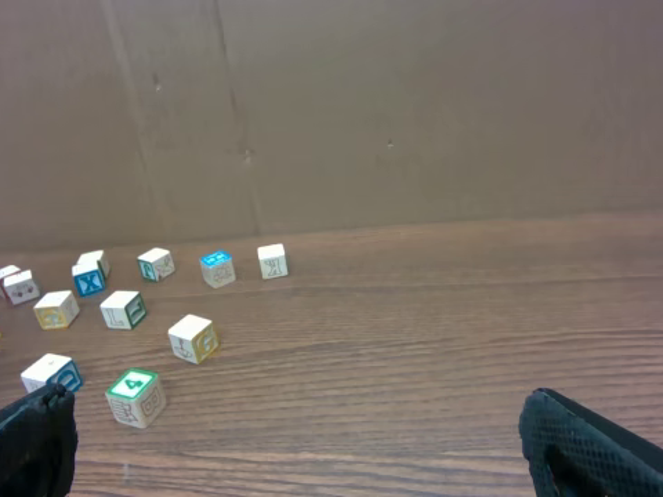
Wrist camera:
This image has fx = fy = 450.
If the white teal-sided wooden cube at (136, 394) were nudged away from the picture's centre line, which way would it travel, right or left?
left

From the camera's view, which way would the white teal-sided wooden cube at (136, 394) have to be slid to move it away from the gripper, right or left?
left

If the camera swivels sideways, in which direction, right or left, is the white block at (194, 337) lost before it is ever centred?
right

